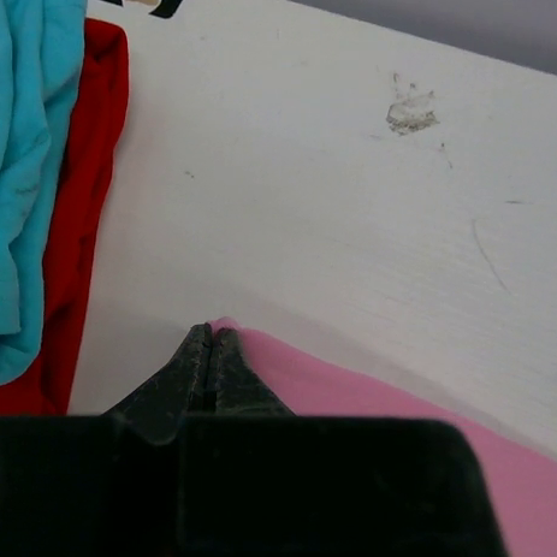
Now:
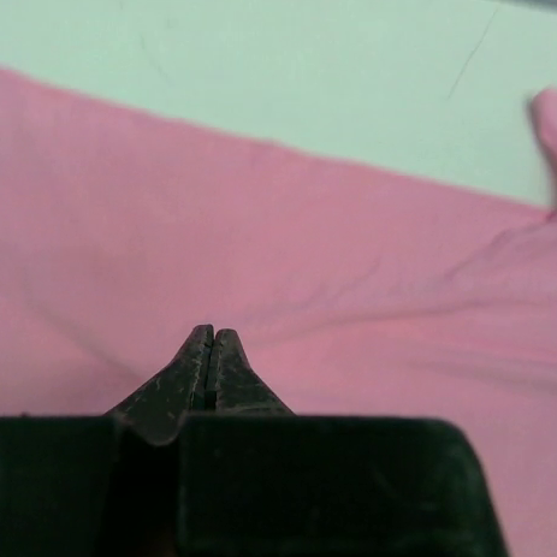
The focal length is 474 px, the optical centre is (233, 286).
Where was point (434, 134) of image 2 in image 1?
out of view
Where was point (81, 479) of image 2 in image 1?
on the gripper
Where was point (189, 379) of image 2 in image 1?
on the gripper
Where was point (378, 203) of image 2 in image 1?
out of view
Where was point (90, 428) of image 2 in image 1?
on the gripper
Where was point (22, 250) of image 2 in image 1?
hidden
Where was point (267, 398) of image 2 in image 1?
on the gripper
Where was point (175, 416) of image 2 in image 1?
on the gripper
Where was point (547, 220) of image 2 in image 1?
out of view
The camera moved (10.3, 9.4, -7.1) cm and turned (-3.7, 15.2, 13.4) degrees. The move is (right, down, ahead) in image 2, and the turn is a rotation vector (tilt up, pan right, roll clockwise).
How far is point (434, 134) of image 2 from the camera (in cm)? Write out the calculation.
Match in image 1: out of view, so can't triangulate
Depth ≈ 33.1 cm
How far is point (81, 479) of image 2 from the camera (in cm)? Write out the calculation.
Match in image 1: it moves with the camera, so can't triangulate
Depth ≈ 3.4 cm
